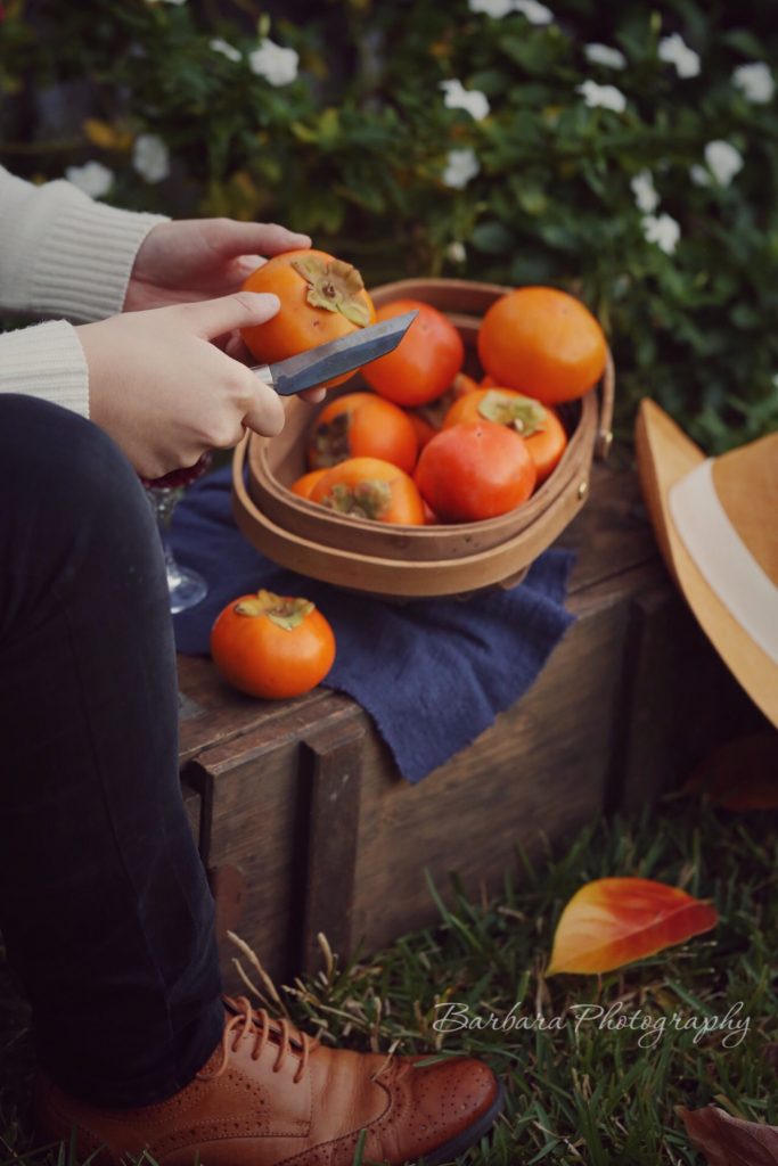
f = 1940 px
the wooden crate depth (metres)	1.3
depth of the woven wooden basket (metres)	1.2
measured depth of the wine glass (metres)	1.3
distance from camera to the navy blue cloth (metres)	1.2
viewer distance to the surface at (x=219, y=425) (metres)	1.0
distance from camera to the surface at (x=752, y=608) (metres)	1.3
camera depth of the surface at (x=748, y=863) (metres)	1.4
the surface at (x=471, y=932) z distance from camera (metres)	1.3
